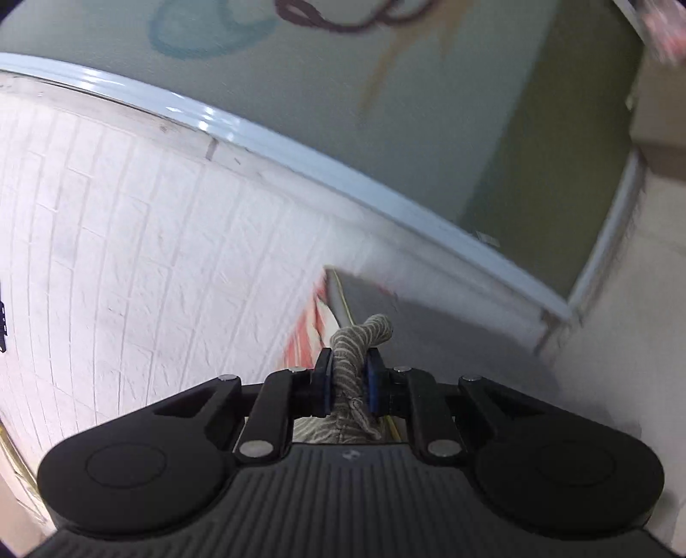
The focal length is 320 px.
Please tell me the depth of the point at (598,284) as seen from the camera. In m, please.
The depth is 0.607 m.
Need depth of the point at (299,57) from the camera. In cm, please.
Around 34.7 cm.
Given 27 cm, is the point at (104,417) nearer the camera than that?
no
